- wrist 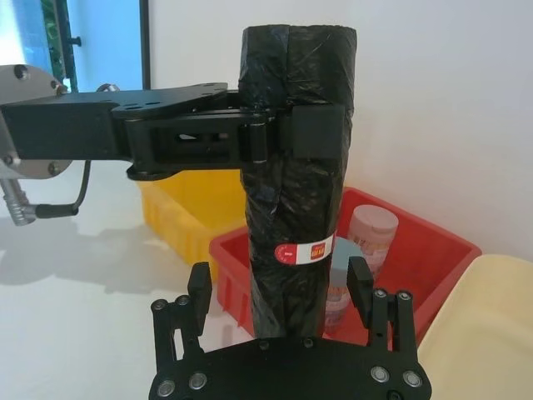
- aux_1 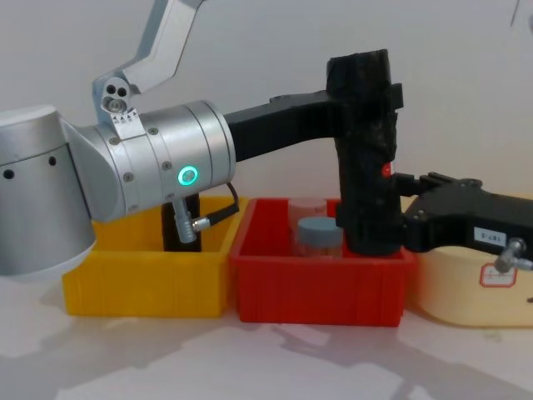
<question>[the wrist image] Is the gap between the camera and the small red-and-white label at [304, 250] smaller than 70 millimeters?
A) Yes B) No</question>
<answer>B</answer>
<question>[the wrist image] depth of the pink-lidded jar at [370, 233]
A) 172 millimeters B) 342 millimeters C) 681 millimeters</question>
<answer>B</answer>
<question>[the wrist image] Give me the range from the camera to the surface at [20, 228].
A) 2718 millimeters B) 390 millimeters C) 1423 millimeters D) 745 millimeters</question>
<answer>B</answer>
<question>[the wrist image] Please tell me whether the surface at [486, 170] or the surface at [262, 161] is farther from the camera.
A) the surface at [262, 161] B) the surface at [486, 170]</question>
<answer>B</answer>
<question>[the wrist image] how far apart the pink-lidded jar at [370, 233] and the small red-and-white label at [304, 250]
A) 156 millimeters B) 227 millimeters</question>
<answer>B</answer>
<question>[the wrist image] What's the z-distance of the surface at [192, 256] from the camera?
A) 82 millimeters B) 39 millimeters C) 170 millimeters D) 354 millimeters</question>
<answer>D</answer>
